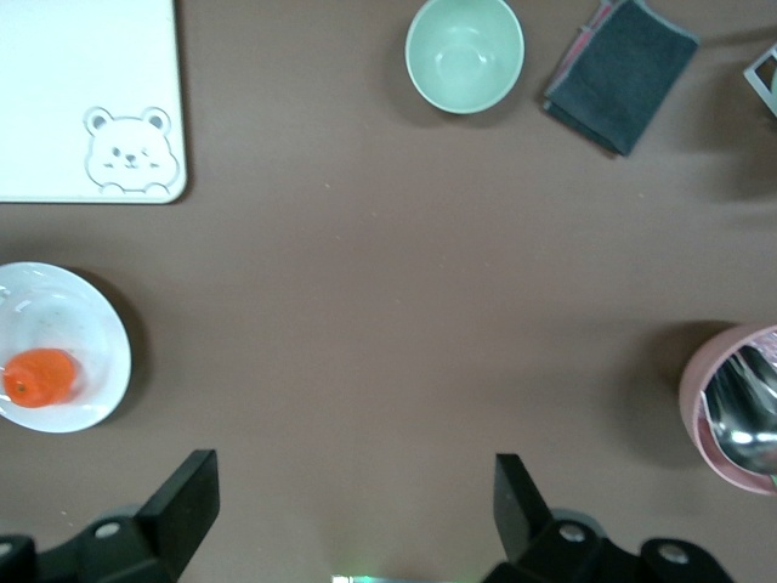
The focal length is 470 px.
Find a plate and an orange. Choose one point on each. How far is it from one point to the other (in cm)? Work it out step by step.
Plate: at (50, 309), depth: about 60.9 cm
Orange: at (39, 375), depth: about 57.4 cm
Offset across the image: about 8.2 cm
Depth offset = 60.9 - 57.4 = 3.5 cm
Total distance = sqrt(offset across the image^2 + depth offset^2) = sqrt(8.2^2 + 3.5^2) = 8.9 cm
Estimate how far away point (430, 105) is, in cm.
54.3
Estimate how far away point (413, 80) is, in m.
0.51
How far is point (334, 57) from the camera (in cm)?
53.6
